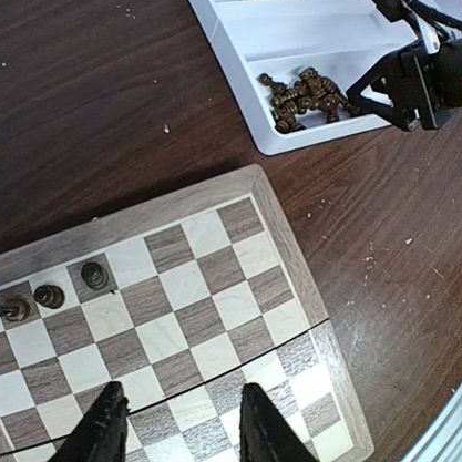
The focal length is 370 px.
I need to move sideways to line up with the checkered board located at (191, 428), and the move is 0.2in to the right.
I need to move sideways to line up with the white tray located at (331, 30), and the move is 7.0in to the right.
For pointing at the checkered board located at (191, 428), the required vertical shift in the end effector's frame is down.
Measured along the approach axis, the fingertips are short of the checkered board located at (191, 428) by 3.6in.
